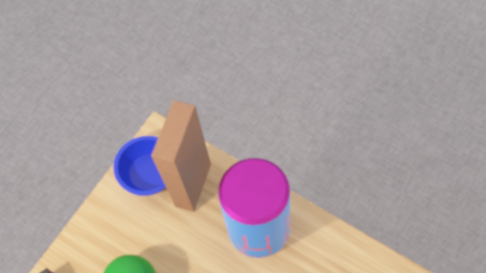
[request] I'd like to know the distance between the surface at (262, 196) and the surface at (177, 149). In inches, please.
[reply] 3.5
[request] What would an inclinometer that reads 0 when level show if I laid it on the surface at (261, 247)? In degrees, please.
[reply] 90
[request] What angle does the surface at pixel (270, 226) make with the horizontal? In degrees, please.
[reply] 89
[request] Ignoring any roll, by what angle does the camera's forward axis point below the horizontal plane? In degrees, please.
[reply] 64
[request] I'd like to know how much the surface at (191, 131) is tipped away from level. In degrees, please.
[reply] 89
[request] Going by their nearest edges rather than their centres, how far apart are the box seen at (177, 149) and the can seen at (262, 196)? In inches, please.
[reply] 1.6
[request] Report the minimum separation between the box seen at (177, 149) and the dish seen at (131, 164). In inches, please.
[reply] 0.3
